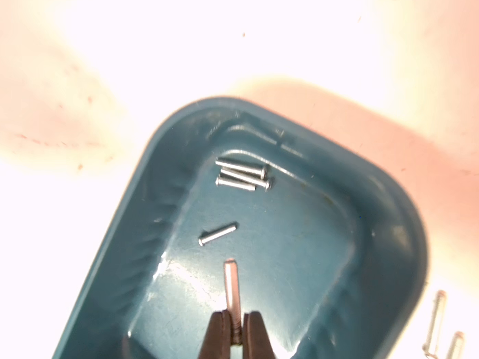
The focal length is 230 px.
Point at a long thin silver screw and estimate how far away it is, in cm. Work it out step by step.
Location: (430, 346)
Edges: (429, 358), (438, 291)
Span in the image = √((438 − 429)² + (358 − 291)²) = 68 px
True span ≈ 4.7 cm
Distance from the camera = focal length × true span / span in the image = 230 × 4.7 / 68 = 15.9 cm
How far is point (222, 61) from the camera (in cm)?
20.2
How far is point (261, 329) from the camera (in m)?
0.081
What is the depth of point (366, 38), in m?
0.181
